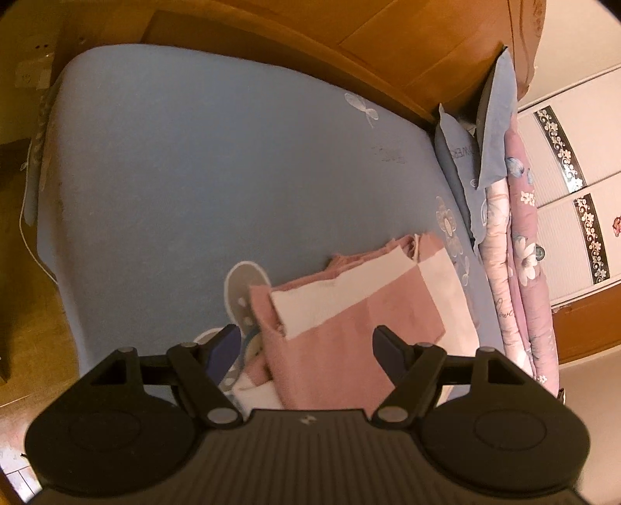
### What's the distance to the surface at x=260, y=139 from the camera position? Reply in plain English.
Around 28.4 cm.

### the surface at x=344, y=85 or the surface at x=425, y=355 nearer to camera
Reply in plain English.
That would be the surface at x=425, y=355.

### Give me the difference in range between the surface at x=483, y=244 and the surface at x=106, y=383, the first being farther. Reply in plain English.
By about 75.4 cm.

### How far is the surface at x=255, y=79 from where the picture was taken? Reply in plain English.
I'd estimate 30.3 cm.

